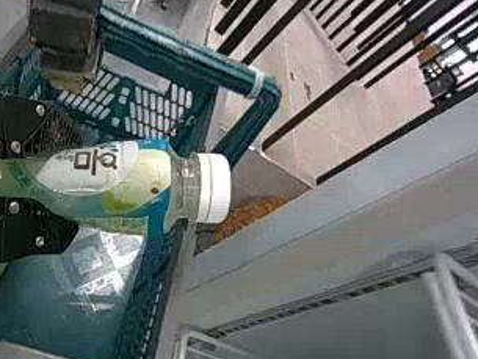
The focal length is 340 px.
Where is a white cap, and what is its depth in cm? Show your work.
Location: (209, 210)
Opposite edges: (201, 188), (229, 188)
Size in the image = 229 - 201 = 28 px
Real size ≈ 1.4 cm
Distance = focal length * real size / size in the image = 340 * 1.4 / 28 = 17.0 cm
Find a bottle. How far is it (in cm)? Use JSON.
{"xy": [121, 187], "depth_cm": 15.0}
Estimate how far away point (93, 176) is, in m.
0.151
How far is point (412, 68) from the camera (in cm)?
432.8
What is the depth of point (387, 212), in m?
0.220
